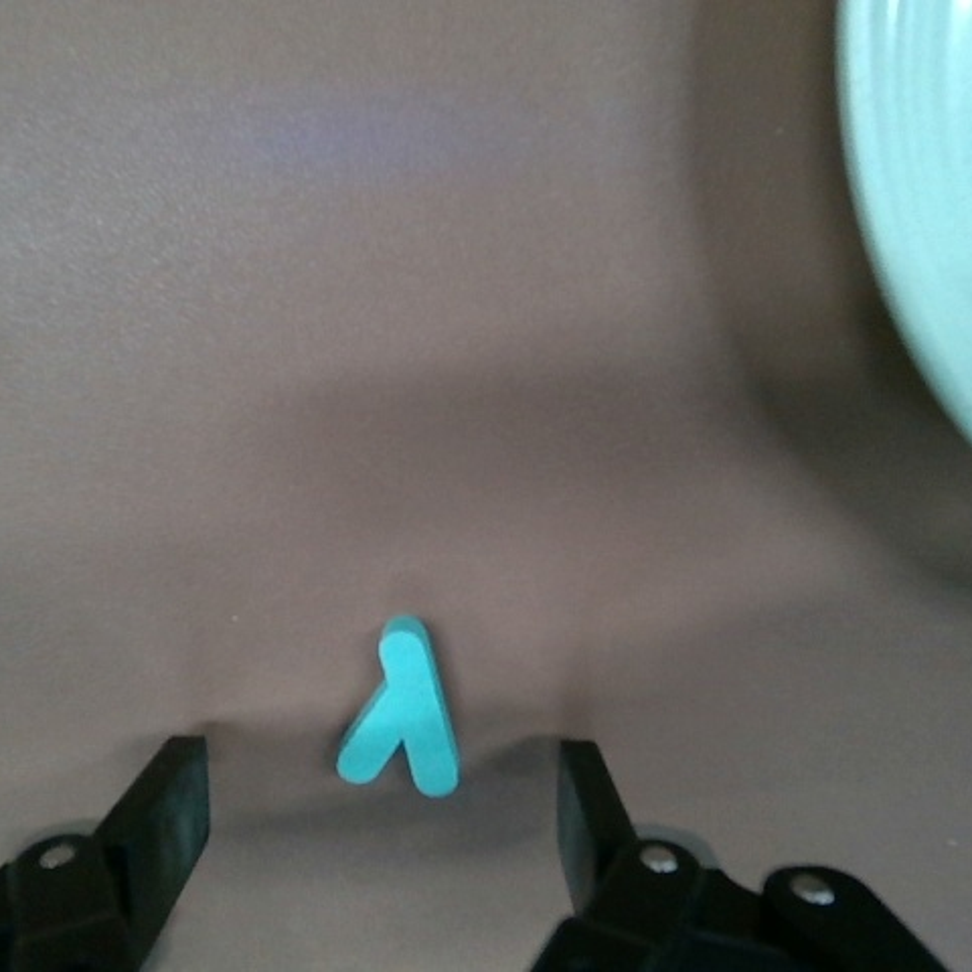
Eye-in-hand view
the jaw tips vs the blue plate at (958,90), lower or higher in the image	lower
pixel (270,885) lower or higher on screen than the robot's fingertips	lower
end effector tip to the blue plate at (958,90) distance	16 cm
